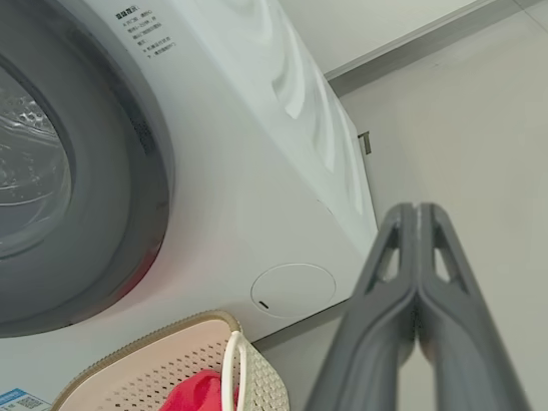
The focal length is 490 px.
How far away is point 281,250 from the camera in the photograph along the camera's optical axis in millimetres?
579

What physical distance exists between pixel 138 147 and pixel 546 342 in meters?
0.431

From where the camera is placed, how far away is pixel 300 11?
3.185 ft

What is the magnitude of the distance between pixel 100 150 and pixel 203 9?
0.153 m

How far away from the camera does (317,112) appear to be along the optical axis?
26.20 inches

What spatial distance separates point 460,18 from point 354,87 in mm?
294

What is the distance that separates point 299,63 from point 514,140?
34.1cm

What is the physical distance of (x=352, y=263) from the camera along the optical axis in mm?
595

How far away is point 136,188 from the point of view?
48.4 centimetres

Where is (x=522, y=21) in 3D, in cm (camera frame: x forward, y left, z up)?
(90.0, -49.3, 37.3)

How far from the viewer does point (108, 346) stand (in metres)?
0.678

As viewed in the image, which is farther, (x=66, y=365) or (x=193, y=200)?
(x=66, y=365)

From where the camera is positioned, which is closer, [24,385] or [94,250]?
[94,250]

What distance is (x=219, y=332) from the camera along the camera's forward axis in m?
0.606

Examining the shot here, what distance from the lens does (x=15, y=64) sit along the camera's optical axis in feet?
1.421

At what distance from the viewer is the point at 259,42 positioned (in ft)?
1.868

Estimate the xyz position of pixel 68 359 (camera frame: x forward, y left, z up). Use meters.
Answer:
(0.697, 0.249, -0.190)

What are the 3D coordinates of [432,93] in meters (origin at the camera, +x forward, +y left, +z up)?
(0.899, -0.296, 0.213)

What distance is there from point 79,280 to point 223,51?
0.909 feet

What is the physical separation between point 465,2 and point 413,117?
28.7 centimetres

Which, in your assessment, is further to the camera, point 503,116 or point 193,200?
point 503,116
